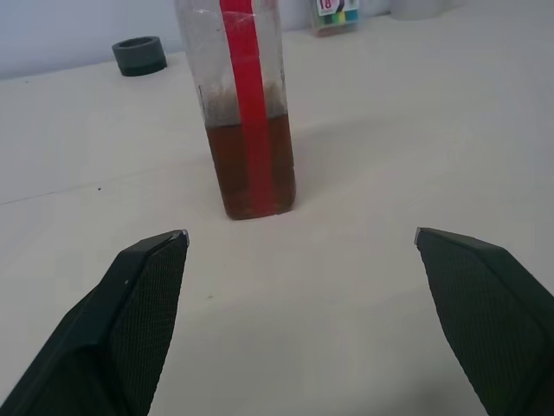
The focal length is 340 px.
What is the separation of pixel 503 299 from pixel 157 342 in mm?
72

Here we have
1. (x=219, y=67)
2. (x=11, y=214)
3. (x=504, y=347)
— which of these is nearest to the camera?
(x=504, y=347)

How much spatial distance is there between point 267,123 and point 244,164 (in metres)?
0.026

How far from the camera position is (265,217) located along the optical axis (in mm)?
206

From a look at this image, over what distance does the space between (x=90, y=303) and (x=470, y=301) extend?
7.9 centimetres

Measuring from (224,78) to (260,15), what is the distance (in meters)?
0.032

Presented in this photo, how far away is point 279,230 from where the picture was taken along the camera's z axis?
19.5cm

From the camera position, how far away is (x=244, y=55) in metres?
0.154

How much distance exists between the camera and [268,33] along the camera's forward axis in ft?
0.495

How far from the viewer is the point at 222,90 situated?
0.533ft

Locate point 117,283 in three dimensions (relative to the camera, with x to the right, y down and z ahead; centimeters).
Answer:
(-3.2, 1.5, 6.6)

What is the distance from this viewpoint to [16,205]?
238mm

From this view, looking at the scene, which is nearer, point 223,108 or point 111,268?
point 111,268

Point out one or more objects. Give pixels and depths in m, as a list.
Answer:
- reddish-brown drink (251, 165): 0.186 m

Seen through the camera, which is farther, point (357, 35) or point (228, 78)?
point (357, 35)

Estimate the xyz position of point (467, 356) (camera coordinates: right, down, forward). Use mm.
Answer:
(43, 34, 76)

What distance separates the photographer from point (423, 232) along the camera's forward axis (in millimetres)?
97

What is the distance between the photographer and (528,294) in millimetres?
62
